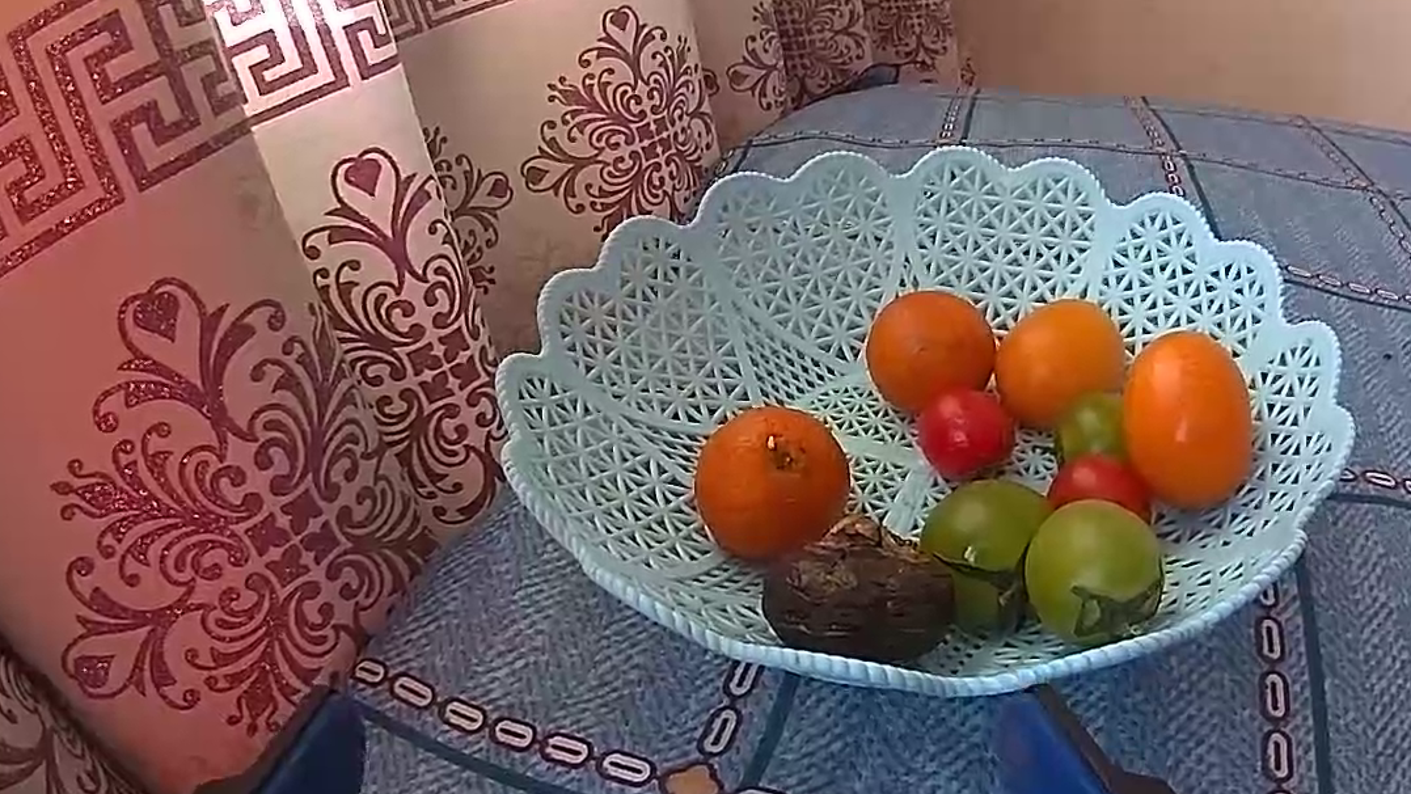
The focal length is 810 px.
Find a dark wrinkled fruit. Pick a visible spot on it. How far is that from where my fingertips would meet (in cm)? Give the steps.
Where the fingertips would meet: pixel (674, 683), depth ~ 13.1 cm
Dark wrinkled fruit: pixel (862, 592), depth ~ 14.5 cm
Forward = object depth - fingertip depth = 14.5 - 13.1 = 1.4 cm
Right of the fingertips ~ 3.5 cm
Down from the fingertips ~ -1.3 cm
Total distance = sqrt(forward**2 + right**2 + down**2) = sqrt(1.4**2 + 3.5**2 + (-1.3)**2) = 4.0 cm
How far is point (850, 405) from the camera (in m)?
0.25
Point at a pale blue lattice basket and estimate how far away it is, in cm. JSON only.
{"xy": [752, 302], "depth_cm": 26.7}
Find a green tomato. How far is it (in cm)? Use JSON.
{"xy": [1094, 574], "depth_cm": 13.1}
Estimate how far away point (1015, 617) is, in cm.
16.2
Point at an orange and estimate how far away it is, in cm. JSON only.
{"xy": [1182, 402], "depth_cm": 15.4}
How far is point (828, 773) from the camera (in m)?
0.16
